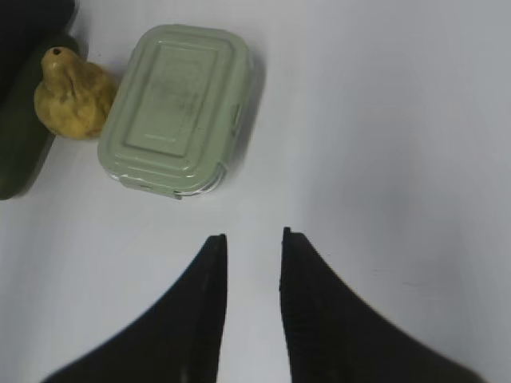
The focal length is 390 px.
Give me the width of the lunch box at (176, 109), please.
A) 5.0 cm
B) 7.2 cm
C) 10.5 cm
C
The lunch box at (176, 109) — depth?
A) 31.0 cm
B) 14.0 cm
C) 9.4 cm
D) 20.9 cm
A
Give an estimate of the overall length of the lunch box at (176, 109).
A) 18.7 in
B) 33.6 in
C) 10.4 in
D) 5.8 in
D
